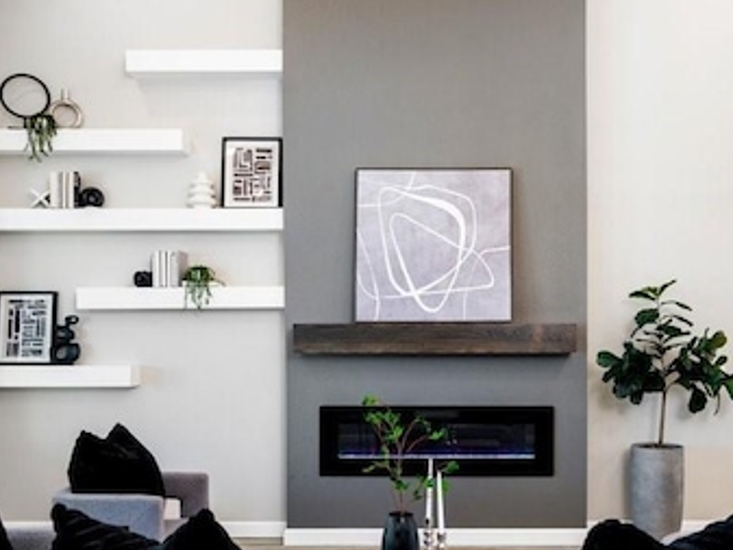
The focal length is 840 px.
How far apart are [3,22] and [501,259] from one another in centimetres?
357

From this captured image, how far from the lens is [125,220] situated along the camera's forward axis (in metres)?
5.38

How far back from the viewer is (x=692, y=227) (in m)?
5.44

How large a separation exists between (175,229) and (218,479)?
1633mm

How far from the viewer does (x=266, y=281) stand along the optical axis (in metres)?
5.48

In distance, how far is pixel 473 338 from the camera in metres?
5.04

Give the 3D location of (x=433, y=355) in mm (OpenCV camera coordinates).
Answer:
(422, 505, 5160)

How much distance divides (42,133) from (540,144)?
10.2 feet

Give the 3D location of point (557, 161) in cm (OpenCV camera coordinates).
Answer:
(120, -70, 526)

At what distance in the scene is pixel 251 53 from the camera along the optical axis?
5.40 meters

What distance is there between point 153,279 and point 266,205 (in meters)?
0.86

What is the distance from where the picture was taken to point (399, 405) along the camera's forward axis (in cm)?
518

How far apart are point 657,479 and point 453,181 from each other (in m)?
2.22

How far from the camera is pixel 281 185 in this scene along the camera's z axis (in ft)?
17.8

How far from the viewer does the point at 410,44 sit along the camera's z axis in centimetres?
536

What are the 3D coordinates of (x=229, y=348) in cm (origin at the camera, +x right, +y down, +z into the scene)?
(-89, 49, 546)

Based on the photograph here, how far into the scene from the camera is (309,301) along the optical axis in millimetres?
5287

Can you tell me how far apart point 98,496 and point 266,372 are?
1.93 meters
